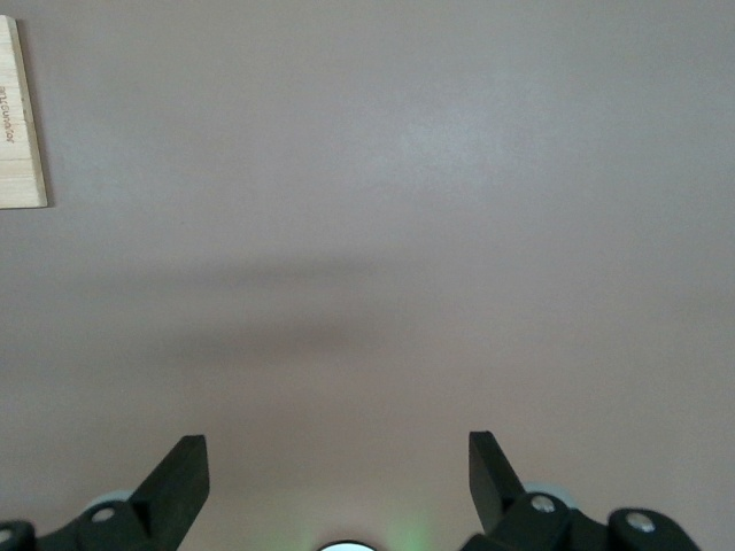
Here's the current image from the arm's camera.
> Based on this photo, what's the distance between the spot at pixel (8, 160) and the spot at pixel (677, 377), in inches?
Approximately 38.5 in.
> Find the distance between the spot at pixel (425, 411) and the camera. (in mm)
Approximately 657 mm.
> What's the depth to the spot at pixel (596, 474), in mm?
Approximately 671 mm.
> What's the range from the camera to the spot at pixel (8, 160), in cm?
Approximately 58.7 cm.
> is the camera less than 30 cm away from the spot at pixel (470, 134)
No.
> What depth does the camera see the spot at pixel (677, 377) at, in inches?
Approximately 25.2 in.
